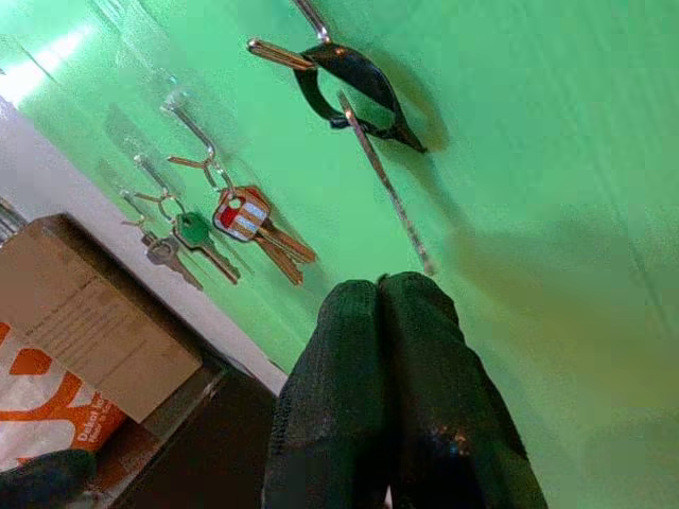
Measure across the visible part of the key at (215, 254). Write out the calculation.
Physical span ≈ 5.3 cm
Edge pixels: (177, 216), (239, 278)
Span in pixels = √((239 - 177)² + (278 - 216)²) = 88 px
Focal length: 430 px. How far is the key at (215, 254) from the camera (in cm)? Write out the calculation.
Depth = focal length × physical span / span in pixels = 430 × 5.3 / 88 = 25.9 cm
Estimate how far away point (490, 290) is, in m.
0.112
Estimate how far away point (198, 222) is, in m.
0.258
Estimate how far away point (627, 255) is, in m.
0.081
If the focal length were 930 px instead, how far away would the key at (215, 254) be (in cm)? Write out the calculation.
Depth = focal length × physical span / span in pixels = 930 × 5.3 / 88 = 56.0 cm
